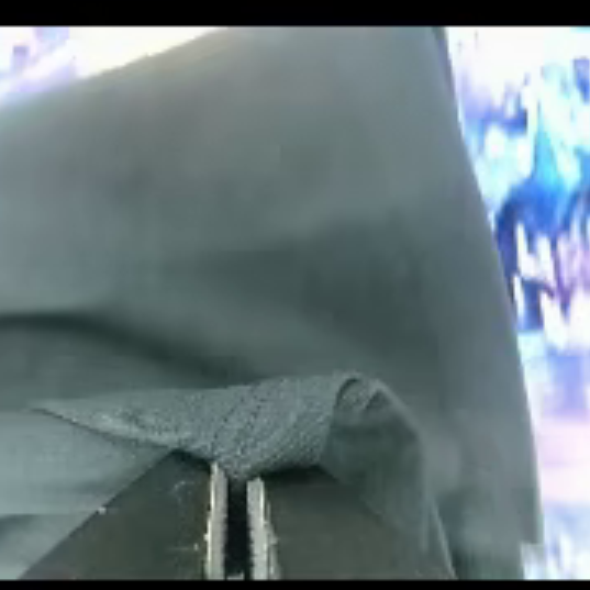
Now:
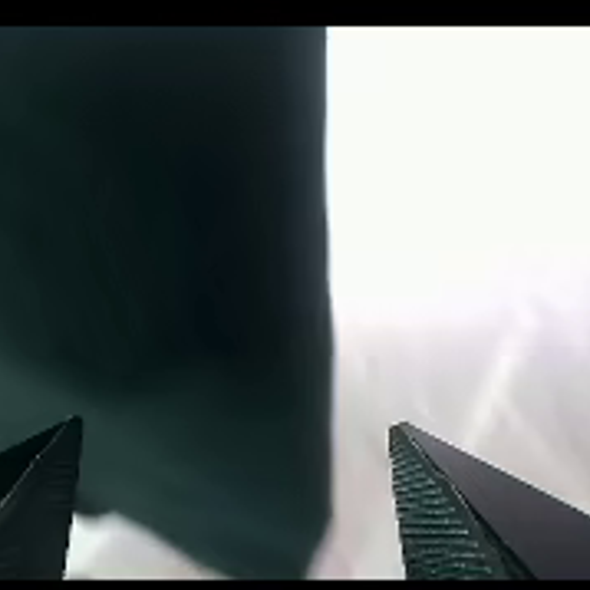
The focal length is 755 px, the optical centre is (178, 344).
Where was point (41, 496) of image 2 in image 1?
on the gripper
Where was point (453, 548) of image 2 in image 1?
on the gripper
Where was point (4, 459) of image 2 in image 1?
on the gripper
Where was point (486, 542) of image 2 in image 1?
on the gripper
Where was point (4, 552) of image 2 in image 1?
on the gripper
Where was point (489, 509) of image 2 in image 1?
on the gripper
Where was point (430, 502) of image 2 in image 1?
on the gripper
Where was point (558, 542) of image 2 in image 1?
on the gripper
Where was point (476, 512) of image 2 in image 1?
on the gripper
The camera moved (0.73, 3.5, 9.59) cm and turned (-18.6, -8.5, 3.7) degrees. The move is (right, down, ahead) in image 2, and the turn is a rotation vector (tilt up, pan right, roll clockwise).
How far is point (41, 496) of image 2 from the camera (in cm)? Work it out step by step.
In image 1: it moves with the camera, so can't triangulate
Estimated depth ≈ 13.8 cm
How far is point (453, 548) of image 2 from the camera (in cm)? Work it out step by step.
In image 1: it moves with the camera, so can't triangulate
Estimated depth ≈ 13.3 cm
